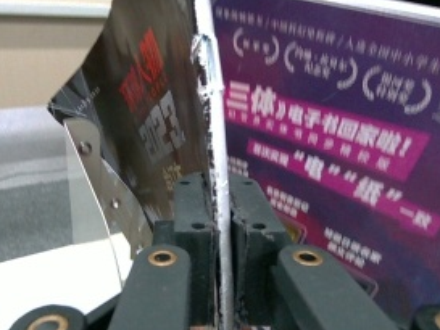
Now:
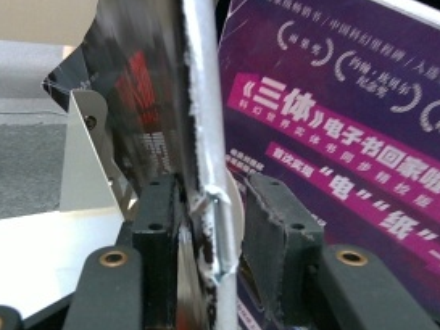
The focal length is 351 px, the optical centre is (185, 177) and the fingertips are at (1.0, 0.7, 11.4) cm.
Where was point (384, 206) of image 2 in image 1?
[353, 177]
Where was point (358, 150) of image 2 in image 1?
[320, 130]
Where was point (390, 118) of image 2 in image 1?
[339, 94]
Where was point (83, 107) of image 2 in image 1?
[76, 135]
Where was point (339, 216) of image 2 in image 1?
[318, 195]
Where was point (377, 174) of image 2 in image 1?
[341, 148]
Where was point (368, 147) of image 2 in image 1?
[327, 125]
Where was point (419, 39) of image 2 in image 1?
[343, 21]
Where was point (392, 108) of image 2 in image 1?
[338, 85]
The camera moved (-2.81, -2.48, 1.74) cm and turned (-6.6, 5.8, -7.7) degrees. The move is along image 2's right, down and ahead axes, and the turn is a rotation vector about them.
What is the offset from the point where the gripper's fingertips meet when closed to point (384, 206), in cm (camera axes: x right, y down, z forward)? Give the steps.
Match in image 1: (353, 177)
Lens distortion: small
With the camera's turn undone = (353, 177) rotated by (6.6, -5.8, 7.7) degrees = (313, 157)
Parallax in x = 313 - 384 = -71 px
Pixels from centre = 313 - 185 = 128 px
Depth = (focal length × move right - pixels from centre × move ahead) / parallax = (351 × (-2.81) - 128 × 1.74) / (-71) = (-986.31 - 222.72) / (-71) = -1209.03 / (-71) = 17.0 cm
Right of the camera = (x - centre x) × depth / focal length = (384 - 185) × 17.0 / 351 = 9.6 cm
Down from the camera = (y - centre y) × depth / focal length = (206 - 177) × 17.0 / 351 = 1.4 cm
Offset = (right, down, depth) - fingertips = (9.6, 1.4, 17.0) - (1.0, 0.7, 11.4) = (8.6, 0.7, 5.6) cm
Between the fingers? no
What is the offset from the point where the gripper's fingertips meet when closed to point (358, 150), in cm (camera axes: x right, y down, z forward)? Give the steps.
Match in image 1: (320, 130)
Lens distortion: small
With the camera's turn undone = (320, 130) rotated by (6.6, -5.8, 7.7) degrees = (290, 107)
Parallax in x = 290 - 358 = -68 px
Pixels from centre = 290 - 185 = 105 px
Depth = (focal length × move right - pixels from centre × move ahead) / parallax = (351 × (-2.81) - 105 × 1.74) / (-68) = (-986.31 - 182.7) / (-68) = -1169.01 / (-68) = 17.2 cm
Right of the camera = (x - centre x) × depth / focal length = (358 - 185) × 17.2 / 351 = 8.5 cm
Down from the camera = (y - centre y) × depth / focal length = (150 - 177) × 17.2 / 351 = -1.3 cm
Offset = (right, down, depth) - fingertips = (8.5, -1.3, 17.2) - (1.0, 0.7, 11.4) = (7.5, -2.0, 5.8) cm
Between the fingers? no
